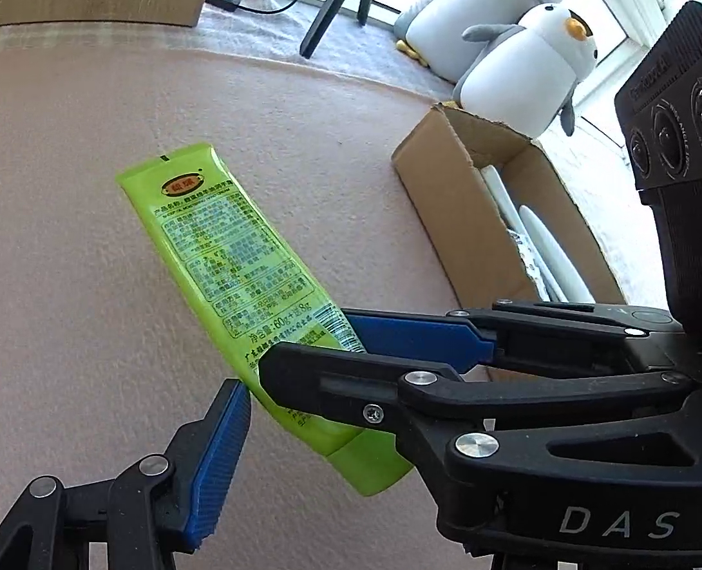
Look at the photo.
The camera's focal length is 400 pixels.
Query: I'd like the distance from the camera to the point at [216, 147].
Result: Close to 0.236 meters.
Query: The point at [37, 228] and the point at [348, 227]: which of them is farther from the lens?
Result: The point at [348, 227] is farther.
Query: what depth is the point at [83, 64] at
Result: The point at [83, 64] sits about 0.210 meters away.
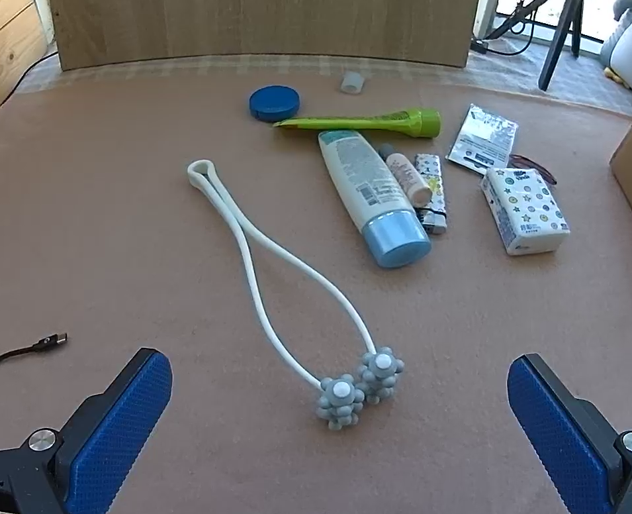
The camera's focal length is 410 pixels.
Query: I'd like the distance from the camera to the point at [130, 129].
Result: Close to 0.372 meters.
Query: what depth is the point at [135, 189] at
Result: The point at [135, 189] sits about 0.327 meters away.
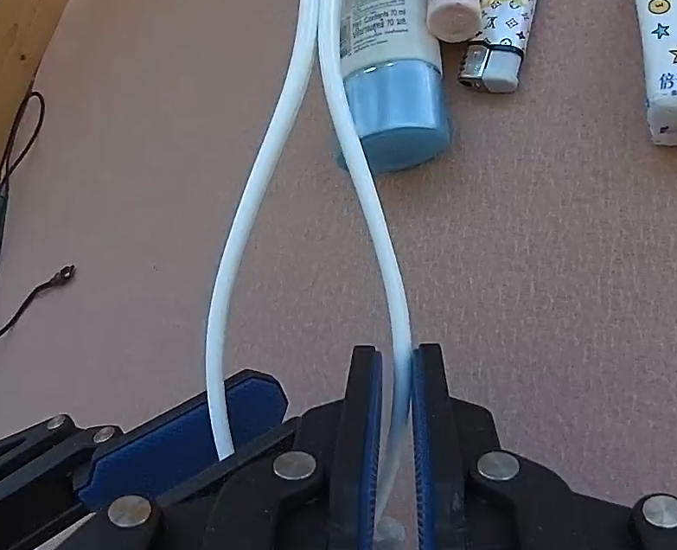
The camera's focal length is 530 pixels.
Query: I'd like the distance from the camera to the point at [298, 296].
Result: Close to 0.215 meters.
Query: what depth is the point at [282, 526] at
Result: The point at [282, 526] sits about 0.073 meters away.
